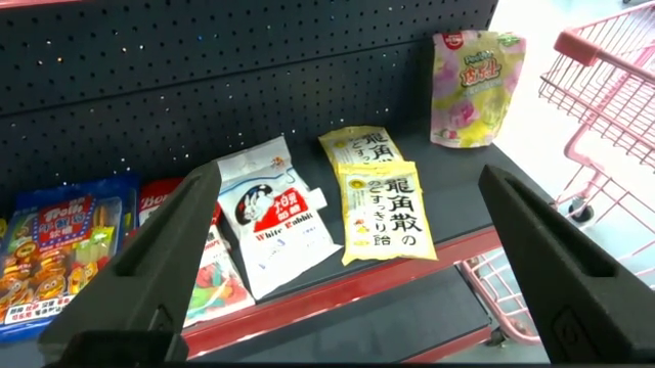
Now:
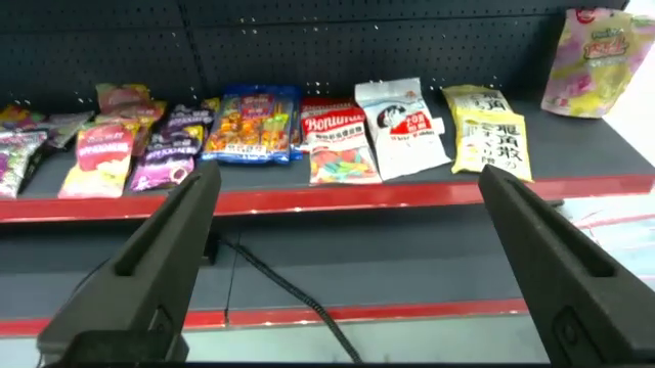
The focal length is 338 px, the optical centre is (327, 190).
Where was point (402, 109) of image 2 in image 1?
[268, 189]
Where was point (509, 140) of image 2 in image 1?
[402, 203]
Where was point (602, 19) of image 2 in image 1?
[470, 43]
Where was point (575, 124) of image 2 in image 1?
[467, 155]
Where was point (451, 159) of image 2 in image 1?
[340, 246]
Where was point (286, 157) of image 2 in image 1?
hidden
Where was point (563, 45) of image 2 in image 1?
[438, 74]
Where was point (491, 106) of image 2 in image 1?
[377, 155]
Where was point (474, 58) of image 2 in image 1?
[346, 99]
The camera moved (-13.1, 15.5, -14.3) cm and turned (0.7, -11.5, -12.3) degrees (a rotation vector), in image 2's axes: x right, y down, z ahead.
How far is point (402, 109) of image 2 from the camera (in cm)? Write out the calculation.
Same point in image 1: (268, 189)
Lens distortion: small
Corrected for the turn = (268, 189) rotated by (-0.7, 11.5, 12.3) degrees = (337, 188)
Parallax in y = 188 - 109 = 79 px
Pixels from centre = 188 - 190 = -2 px
Depth = (focal length · move down - pixels from centre · move ahead) / parallax = (338 · 15.5 - (-2) · (-14.3)) / 79 = (5239 - 28.6) / 79 = 5210.4 / 79 = 66.0 cm
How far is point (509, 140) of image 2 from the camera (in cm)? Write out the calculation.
Same point in image 1: (402, 203)
Lens distortion: small
Corrected for the turn = (402, 203) rotated by (-0.7, 11.5, 12.3) degrees = (472, 232)
Parallax in y = 232 - 140 = 92 px
Pixels from centre = 232 - 190 = 42 px
Depth = (focal length · move down - pixels from centre · move ahead) / parallax = (338 · 15.5 - 42 · (-14.3)) / 92 = (5239 - (-600.6)) / 92 = 5839.6 / 92 = 63.5 cm
